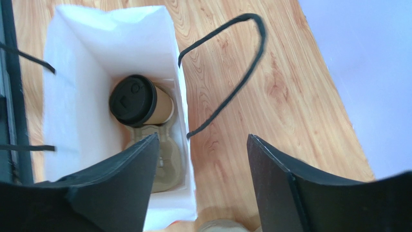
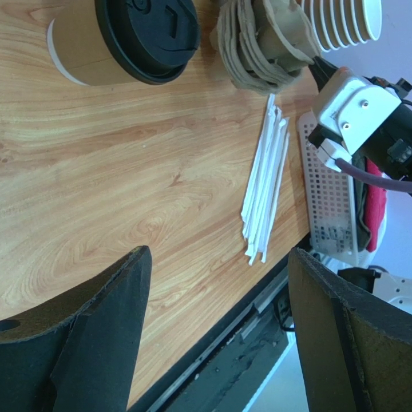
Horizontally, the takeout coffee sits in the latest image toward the left.
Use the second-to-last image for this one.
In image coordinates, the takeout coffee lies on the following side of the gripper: left.
